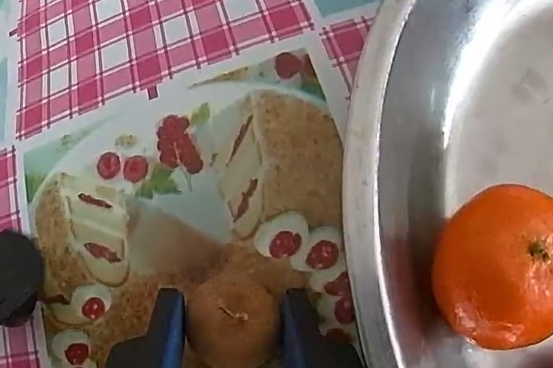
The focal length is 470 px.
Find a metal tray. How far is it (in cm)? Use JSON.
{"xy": [493, 66], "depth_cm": 13.1}
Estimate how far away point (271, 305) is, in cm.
11.9
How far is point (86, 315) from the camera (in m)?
0.147
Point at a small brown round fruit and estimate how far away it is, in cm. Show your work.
Position in the image: (230, 311)
Endpoints: (197, 287), (268, 358)
Apparent span = √((268 - 197)² + (358 - 287)²) = 100 px
Real span ≈ 2.6 cm
Depth = focal length · real span / apparent span = 470 · 2.6 / 100 = 12.2 cm
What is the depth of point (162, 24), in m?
0.175
